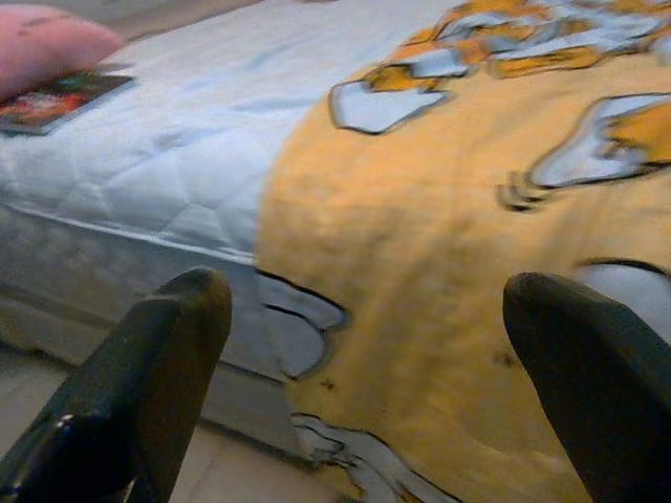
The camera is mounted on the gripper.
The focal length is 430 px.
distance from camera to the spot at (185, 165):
50.0 centimeters
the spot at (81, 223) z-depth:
59.1 centimeters
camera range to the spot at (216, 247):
46.7 centimeters
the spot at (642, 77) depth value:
40.1 centimeters
